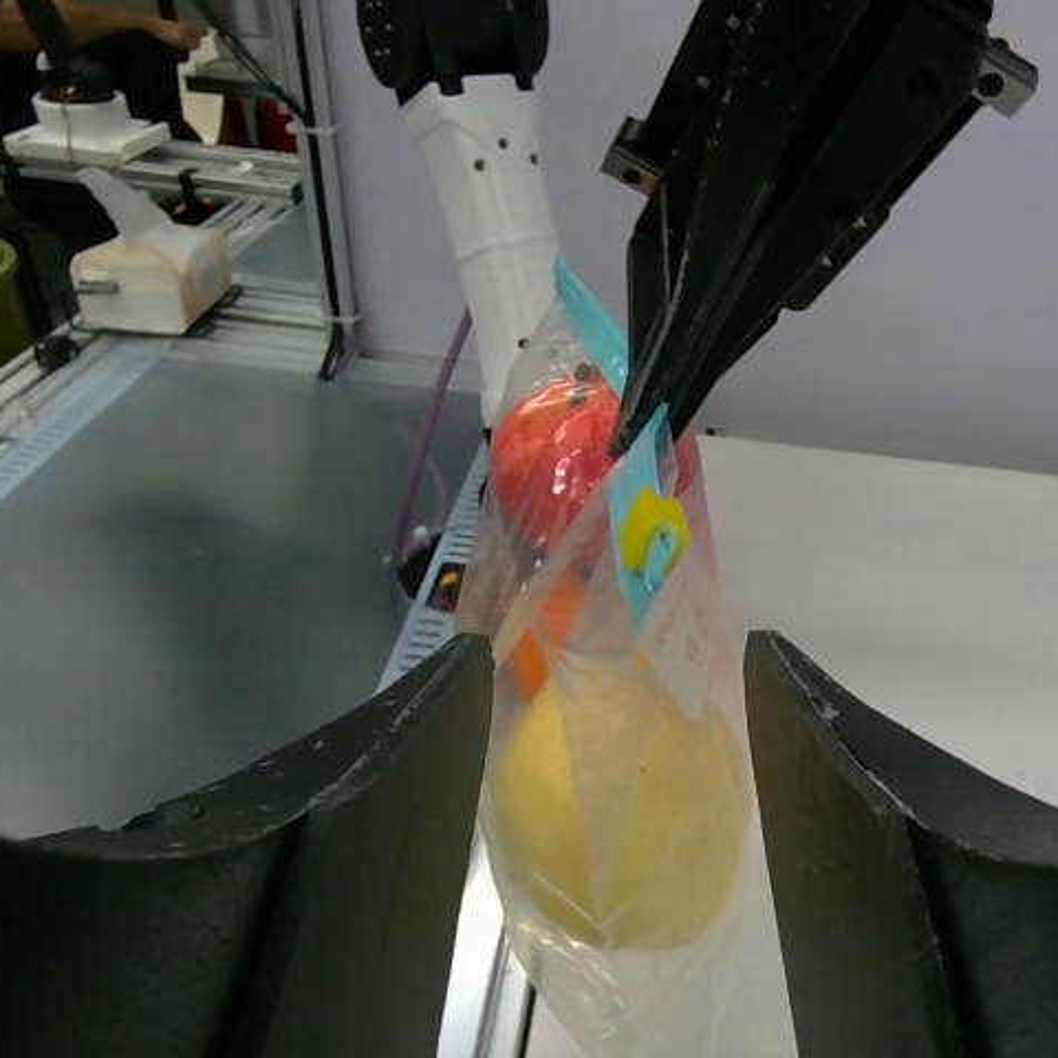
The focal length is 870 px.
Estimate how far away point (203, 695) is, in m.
0.530
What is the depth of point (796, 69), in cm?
18.9
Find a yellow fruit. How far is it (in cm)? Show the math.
Position in the image: (624, 854)
Edge pixels: (592, 944), (645, 680)
Span in the image = √((645 − 592)² + (944 − 680)²) = 269 px
Physical span ≈ 6.8 cm
Distance from the camera = focal length × physical span / span in the image = 870 × 6.8 / 269 = 22.0 cm
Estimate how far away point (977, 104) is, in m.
0.203
